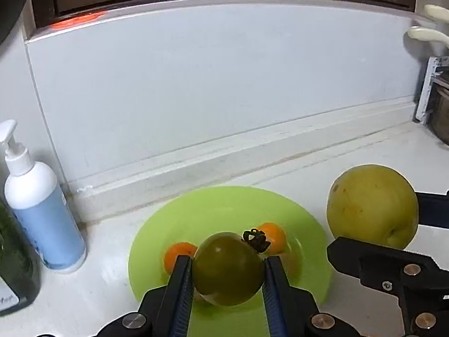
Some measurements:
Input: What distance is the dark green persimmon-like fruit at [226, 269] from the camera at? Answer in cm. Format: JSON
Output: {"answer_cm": 10.7}
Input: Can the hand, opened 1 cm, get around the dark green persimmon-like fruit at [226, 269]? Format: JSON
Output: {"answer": false}
